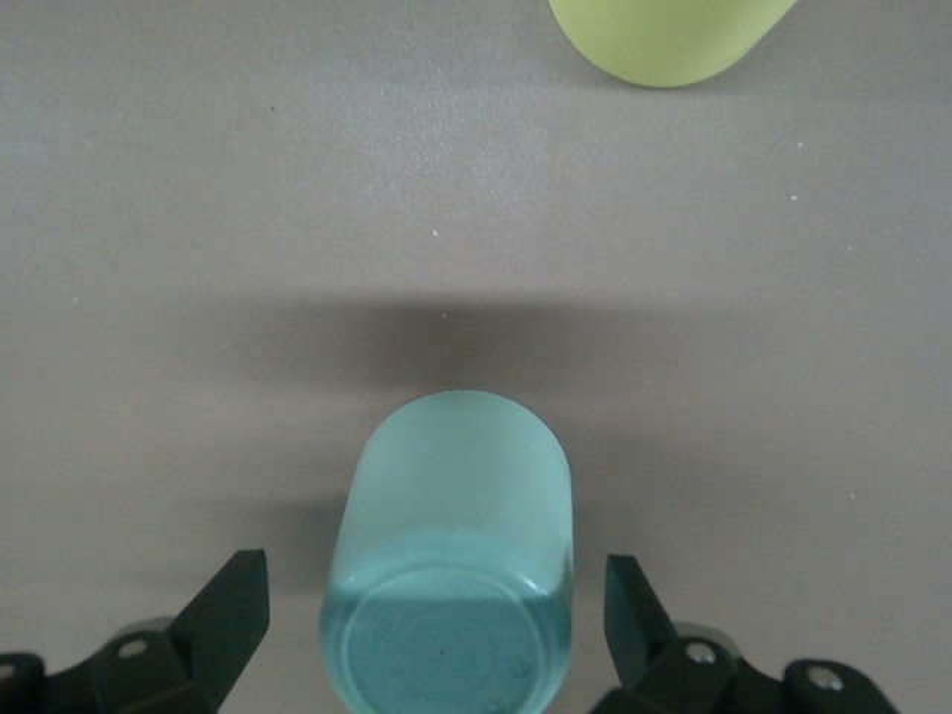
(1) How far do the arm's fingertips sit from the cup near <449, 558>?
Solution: 2.1 inches
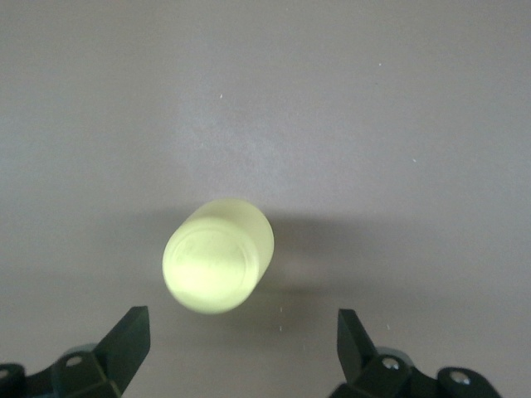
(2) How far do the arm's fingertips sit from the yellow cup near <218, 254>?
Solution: 1.5 inches
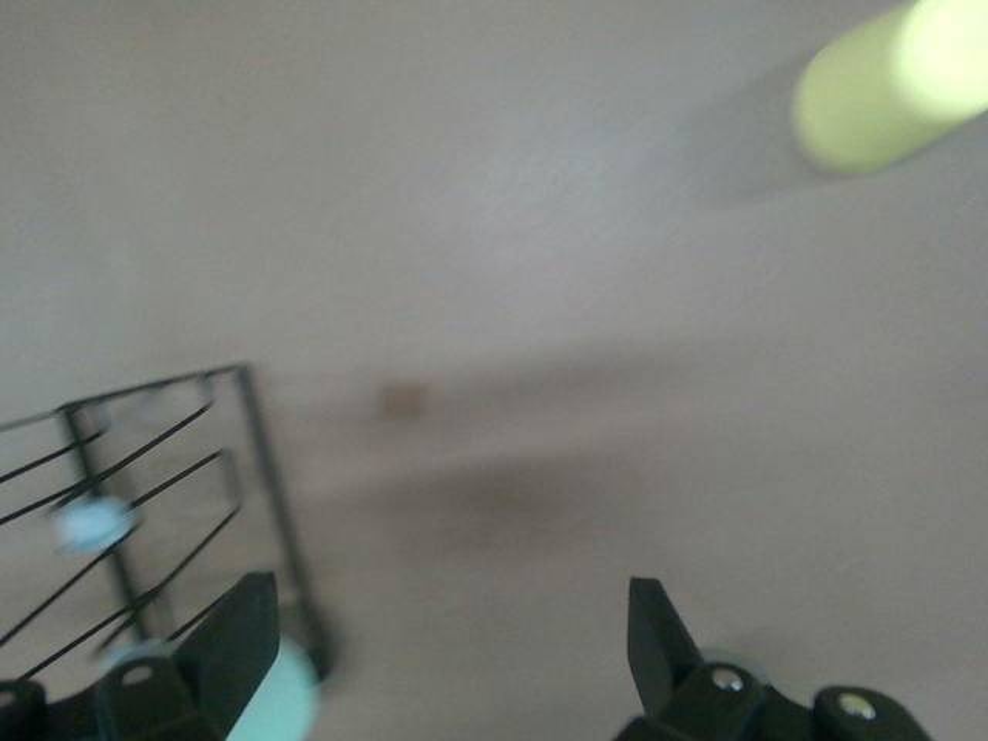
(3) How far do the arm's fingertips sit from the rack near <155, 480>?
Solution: 13.0 inches
